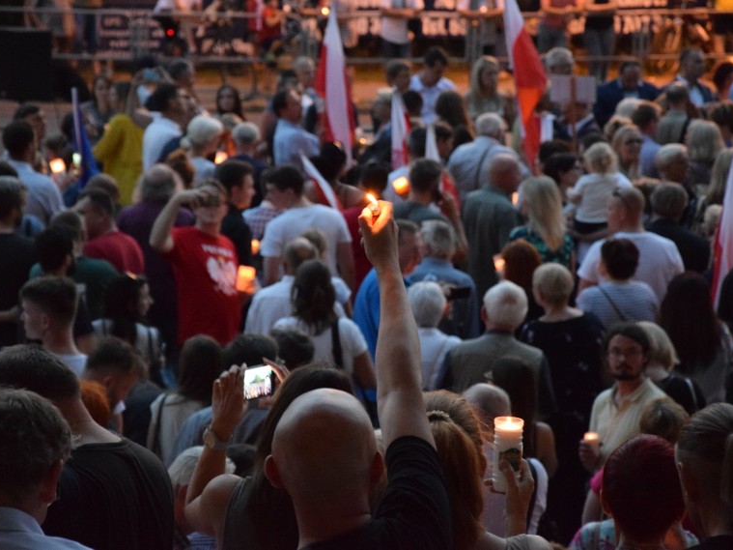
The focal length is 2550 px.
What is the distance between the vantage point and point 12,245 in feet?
44.7

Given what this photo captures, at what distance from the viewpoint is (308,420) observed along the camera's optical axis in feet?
15.2

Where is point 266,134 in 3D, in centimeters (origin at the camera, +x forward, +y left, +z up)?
(2332, 92, 128)

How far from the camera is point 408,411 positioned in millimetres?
4901

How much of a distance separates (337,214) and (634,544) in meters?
8.92

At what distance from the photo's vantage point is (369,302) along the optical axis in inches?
515

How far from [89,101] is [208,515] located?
68.3 feet

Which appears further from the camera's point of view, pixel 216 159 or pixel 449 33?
pixel 449 33

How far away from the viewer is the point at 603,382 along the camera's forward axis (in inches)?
489

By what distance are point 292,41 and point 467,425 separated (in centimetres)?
2915

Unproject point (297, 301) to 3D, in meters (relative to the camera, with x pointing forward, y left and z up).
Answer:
(12.04, 0.32, -0.12)

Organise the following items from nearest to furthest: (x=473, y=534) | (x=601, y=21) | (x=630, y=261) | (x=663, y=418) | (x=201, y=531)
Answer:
(x=473, y=534), (x=201, y=531), (x=663, y=418), (x=630, y=261), (x=601, y=21)

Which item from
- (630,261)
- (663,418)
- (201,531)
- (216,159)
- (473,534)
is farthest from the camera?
(216,159)

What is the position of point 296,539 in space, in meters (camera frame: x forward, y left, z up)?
(5.57, 0.15, -0.58)

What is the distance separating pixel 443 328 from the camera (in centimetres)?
1428

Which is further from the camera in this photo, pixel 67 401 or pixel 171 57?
pixel 171 57

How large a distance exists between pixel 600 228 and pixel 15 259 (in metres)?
4.82

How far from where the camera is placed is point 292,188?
15207 mm

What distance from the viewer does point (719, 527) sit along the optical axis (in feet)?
19.0

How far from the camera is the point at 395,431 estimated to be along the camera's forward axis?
4.87 m

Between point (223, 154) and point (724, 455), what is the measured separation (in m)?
14.7

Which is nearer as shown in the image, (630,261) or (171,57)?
(630,261)

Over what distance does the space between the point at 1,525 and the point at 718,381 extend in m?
8.04
